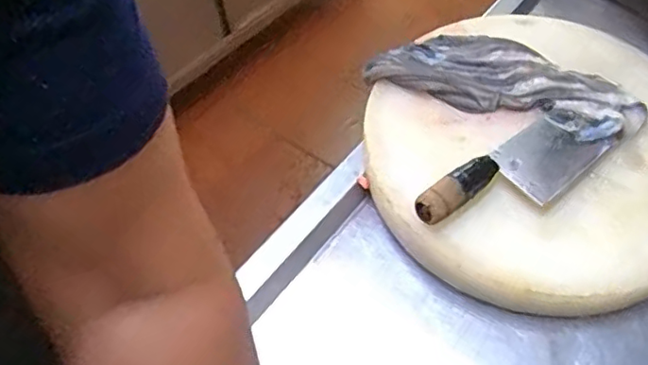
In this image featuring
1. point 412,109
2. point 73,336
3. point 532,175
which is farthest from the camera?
point 412,109

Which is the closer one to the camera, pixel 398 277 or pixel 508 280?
pixel 508 280

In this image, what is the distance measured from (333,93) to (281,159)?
38.0cm

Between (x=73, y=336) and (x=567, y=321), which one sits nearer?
(x=73, y=336)

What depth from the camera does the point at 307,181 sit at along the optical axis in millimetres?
1689

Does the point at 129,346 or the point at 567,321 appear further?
the point at 567,321

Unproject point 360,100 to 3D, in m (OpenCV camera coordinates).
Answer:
(0.123, -0.260, 1.897)

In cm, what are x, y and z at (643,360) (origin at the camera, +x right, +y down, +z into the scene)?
(29.4, 16.4, 50.4)

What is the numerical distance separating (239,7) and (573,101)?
1.600 metres

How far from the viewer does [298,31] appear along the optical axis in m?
2.214

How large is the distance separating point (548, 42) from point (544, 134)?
0.147m

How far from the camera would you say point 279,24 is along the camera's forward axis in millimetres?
2133

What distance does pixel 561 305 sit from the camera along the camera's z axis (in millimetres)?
517

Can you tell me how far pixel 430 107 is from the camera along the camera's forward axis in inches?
25.48

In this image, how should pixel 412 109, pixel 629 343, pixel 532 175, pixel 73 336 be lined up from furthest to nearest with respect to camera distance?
pixel 412 109
pixel 532 175
pixel 629 343
pixel 73 336

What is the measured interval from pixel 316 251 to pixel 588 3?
553 millimetres

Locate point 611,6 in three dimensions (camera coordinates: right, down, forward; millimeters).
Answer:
(423, -261, 824)

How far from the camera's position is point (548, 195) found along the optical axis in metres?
0.561

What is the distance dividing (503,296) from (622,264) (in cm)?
12.0

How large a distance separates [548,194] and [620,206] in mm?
80

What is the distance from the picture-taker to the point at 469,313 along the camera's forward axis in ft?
1.815

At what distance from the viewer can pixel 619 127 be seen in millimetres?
606

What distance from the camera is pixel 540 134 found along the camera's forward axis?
612 millimetres
